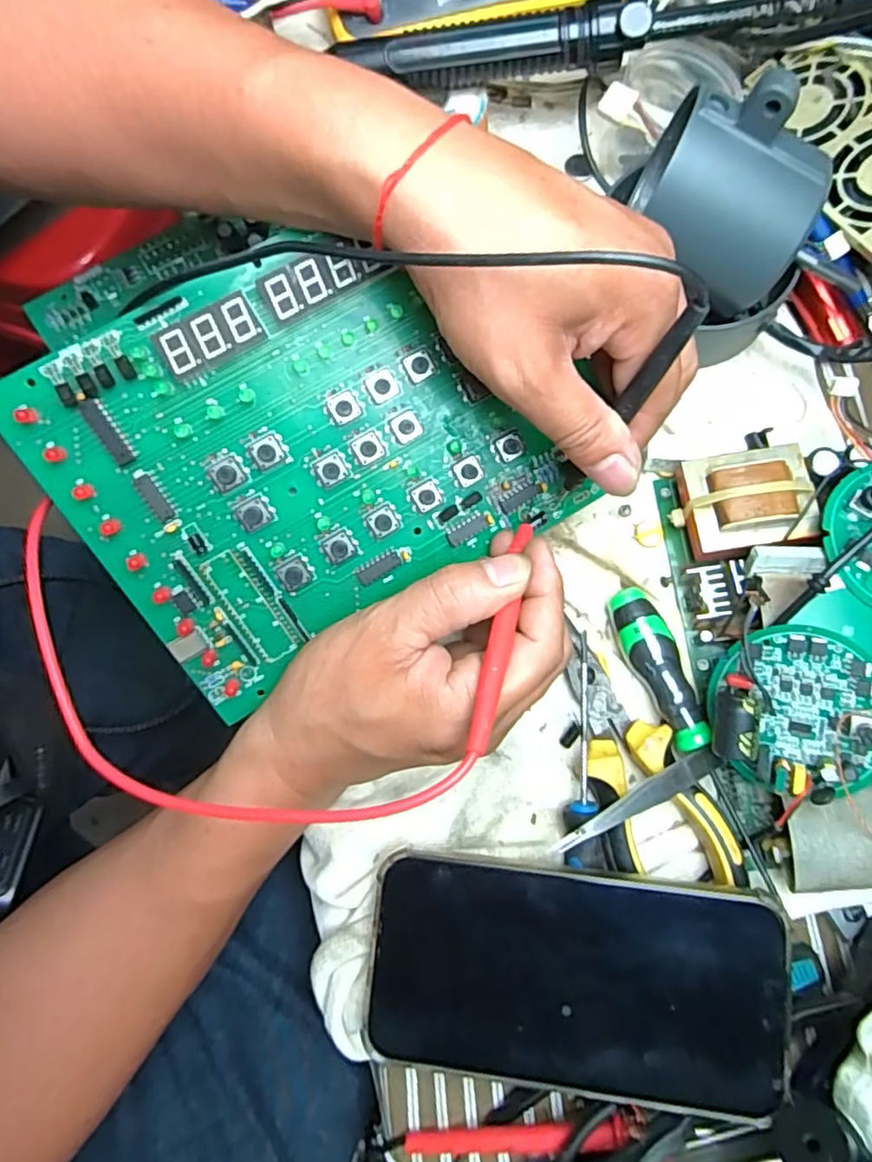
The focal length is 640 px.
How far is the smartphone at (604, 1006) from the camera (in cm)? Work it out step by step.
Opposite edges: (374, 958), (789, 1014)
Real size parallel to the image plane: about 16.5 cm
Size in pixels = sqrt((789 - 374)^2 + (1014 - 958)^2) = 419 px
Depth = focal length * real size / size in pixels = 640 * 16.5 / 419 = 25.2 cm
